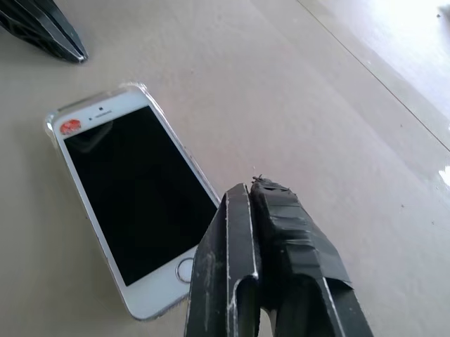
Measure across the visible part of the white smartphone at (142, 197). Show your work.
Actual span ≈ 6.3 cm
Edge pixels: (90, 220), (201, 172)
Apparent span = √((201 - 90)² + (220 - 172)²) = 121 px
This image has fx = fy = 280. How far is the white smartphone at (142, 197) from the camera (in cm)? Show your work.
Depth = focal length · actual span / apparent span = 280 · 6.3 / 121 = 14.6 cm
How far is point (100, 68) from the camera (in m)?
0.187
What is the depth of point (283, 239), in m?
0.062
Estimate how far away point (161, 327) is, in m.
0.121
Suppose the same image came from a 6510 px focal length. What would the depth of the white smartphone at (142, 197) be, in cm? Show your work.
Depth = focal length · actual span / apparent span = 6510 · 6.3 / 121 = 339.0 cm
